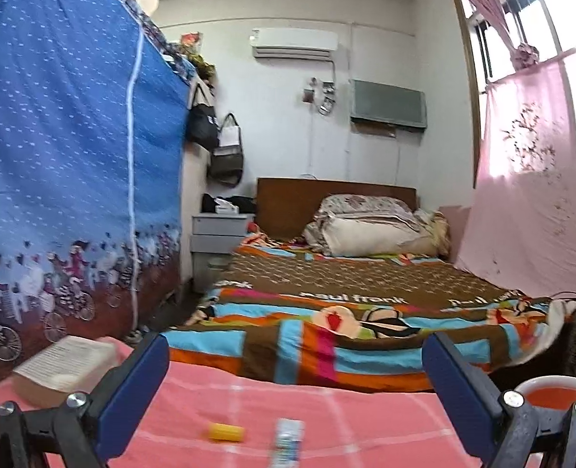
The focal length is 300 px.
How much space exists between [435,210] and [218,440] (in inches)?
95.60

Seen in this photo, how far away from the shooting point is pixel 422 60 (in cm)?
231.2

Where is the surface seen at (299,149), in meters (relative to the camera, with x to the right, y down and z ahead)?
(0.100, -0.747, 2.542)

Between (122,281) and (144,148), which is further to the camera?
(144,148)

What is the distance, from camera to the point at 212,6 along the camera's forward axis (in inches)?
94.45

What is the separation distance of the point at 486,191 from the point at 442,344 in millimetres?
1821

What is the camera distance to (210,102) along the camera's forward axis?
221.5 centimetres

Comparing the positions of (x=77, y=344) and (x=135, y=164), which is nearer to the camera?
(x=77, y=344)

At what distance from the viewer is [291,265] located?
1.573m

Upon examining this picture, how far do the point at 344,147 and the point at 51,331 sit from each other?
2490 millimetres

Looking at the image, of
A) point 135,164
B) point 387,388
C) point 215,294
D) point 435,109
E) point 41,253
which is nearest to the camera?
point 387,388

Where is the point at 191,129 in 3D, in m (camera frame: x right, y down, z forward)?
(-0.621, -0.677, 1.757)

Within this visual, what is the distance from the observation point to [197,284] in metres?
2.094

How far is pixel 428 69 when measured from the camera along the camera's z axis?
7.313ft

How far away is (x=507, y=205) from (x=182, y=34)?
10.473 ft

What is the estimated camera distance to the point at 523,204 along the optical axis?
1.163m

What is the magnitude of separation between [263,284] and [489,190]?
4.622ft

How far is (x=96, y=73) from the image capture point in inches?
29.24

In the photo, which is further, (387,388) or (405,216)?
(405,216)

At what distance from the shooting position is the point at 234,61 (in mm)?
2455

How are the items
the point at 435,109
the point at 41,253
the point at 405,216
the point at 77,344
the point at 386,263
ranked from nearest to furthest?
the point at 77,344, the point at 41,253, the point at 386,263, the point at 405,216, the point at 435,109

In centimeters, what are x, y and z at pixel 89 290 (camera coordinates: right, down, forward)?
(-65.0, 17.3, 79.2)

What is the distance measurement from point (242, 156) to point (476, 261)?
198.8cm
